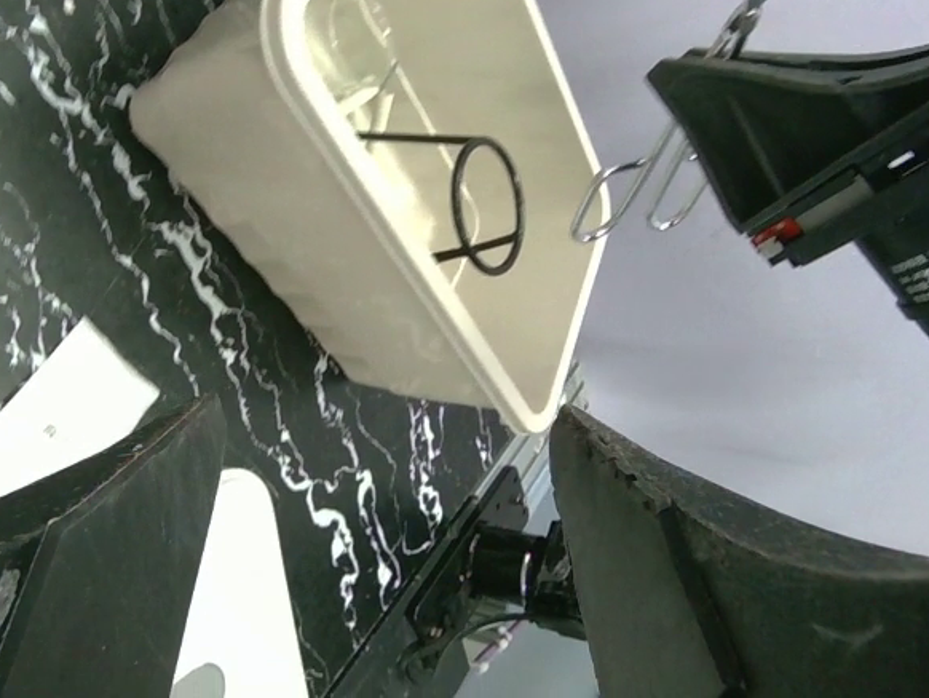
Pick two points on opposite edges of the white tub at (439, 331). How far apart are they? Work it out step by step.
Physical size ≈ 22.9 cm
Opposite edges: (286, 300), (556, 58)
Apparent size = sqrt((556 - 286)^2 + (300 - 58)^2) = 363 px
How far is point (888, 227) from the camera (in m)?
0.24
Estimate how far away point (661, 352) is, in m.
0.75
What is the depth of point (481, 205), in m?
0.55
